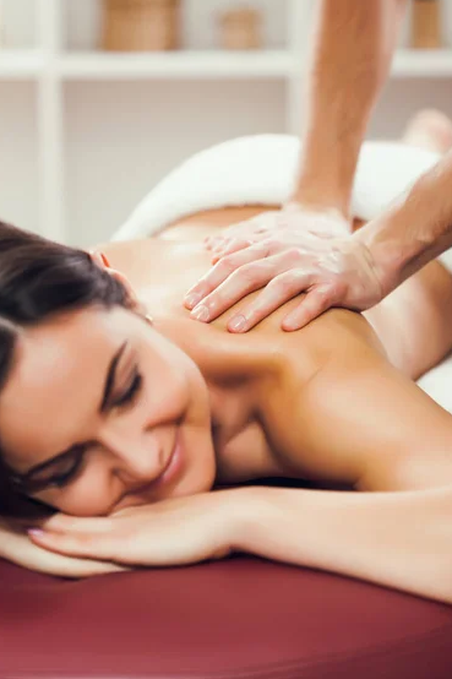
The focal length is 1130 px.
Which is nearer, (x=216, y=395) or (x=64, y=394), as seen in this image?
(x=64, y=394)

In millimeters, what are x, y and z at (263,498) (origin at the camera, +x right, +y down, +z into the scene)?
(41, 172, 1232)

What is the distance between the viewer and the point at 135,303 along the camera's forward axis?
1427 millimetres

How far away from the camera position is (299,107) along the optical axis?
374 cm

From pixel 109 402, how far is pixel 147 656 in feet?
0.97

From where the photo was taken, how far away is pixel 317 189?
205cm

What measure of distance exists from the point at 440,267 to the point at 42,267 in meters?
1.05

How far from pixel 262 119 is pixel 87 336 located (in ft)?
10.1

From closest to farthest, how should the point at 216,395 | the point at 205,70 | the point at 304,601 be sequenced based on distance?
the point at 304,601
the point at 216,395
the point at 205,70

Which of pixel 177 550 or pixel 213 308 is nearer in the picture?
pixel 177 550

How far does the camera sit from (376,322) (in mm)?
1842

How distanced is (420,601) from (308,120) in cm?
124

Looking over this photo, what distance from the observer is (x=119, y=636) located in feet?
3.52

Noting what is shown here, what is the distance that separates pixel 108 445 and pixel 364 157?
1.25m

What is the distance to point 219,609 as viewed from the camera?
112 centimetres

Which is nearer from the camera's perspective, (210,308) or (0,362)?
(0,362)

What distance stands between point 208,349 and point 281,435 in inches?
5.9

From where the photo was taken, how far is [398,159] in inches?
90.1

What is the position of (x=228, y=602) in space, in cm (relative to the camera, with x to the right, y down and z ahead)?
(0, 26, 113)

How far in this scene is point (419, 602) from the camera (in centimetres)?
113

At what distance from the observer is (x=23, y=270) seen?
126 centimetres

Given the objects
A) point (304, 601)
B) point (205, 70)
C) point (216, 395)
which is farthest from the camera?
point (205, 70)

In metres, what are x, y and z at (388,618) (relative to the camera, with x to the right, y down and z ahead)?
(0.16, 0.27, 1.10)
